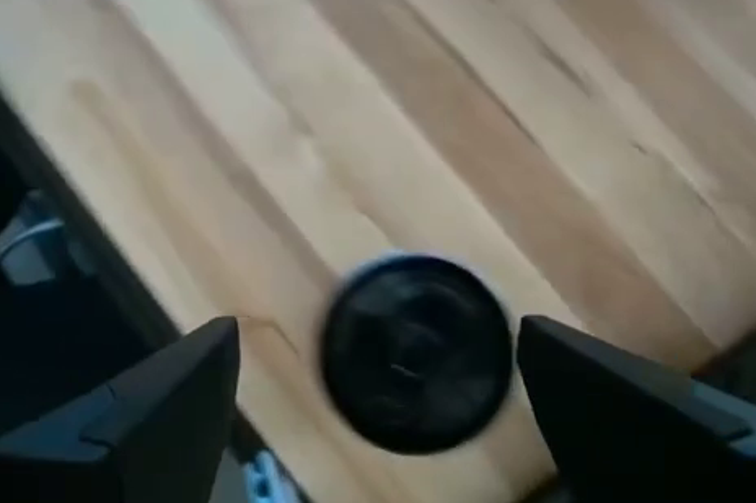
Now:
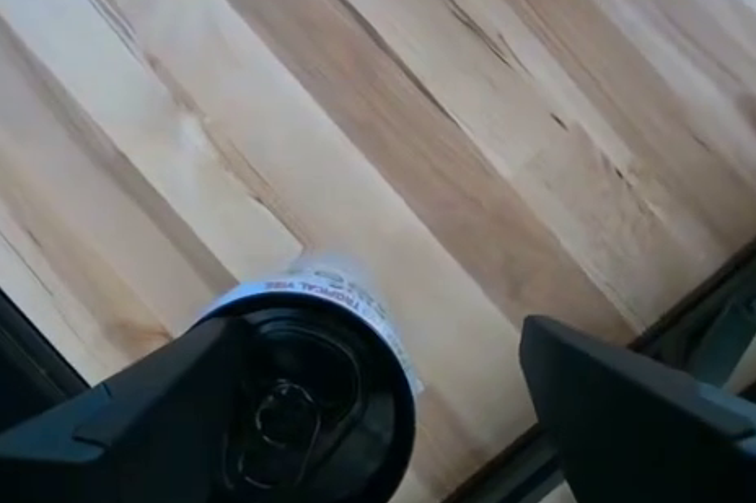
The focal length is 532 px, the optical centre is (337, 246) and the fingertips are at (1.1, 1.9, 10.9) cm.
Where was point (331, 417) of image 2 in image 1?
[443, 360]
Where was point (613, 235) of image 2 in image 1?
[691, 252]
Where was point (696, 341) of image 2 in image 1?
out of view
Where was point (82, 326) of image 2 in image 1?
[205, 315]
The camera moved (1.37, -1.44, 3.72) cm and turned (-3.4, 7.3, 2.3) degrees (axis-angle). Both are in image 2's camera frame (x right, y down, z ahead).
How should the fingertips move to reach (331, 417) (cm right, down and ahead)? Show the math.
In image 1: (443, 360)
Lens distortion: small
Corrected for the turn = (443, 360) rotated by (3.4, -7.3, -2.3) degrees = (377, 323)
Parallax in y = 323 - 417 = -94 px
Pixels from centre = 323 - 246 = 77 px
Depth = (focal length * move down - pixels from centre * move ahead) / parallax = (532 * (-1.44) - 77 * 3.72) / (-94) = (-766.08 - 286.44) / (-94) = -1052.52 / (-94) = 11.2 cm
Right of the camera = (x - centre x) * depth / focal length = (331 - 337) * 11.2 / 532 = -0.1 cm
Down from the camera = (y - centre y) * depth / focal length = (417 - 246) * 11.2 / 532 = 3.6 cm
From the fingertips = (right, down, depth) - fingertips = (-0.1, 3.6, 11.2) - (1.1, 1.9, 10.9) = (-1.2, 1.7, 0.3) cm
If I closed now, would that point be between the fingertips? maybe
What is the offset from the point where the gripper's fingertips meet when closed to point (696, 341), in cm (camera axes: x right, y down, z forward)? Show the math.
In image 1: out of view, so can't triangulate
Depth by eye ~ 23.5 cm
Right of the camera = (x - centre x) * depth / focal length = (696 - 337) * 23.5 / 532 = 15.9 cm
Down from the camera = (y - centre y) * depth / focal length = (341 - 246) * 23.5 / 532 = 4.2 cm
From the fingertips = (right, down, depth) - fingertips = (15.9, 4.2, 23.5) - (1.1, 1.9, 10.9) = (14.8, 2.3, 12.6) cm
If I closed now, would that point be between the fingertips? no
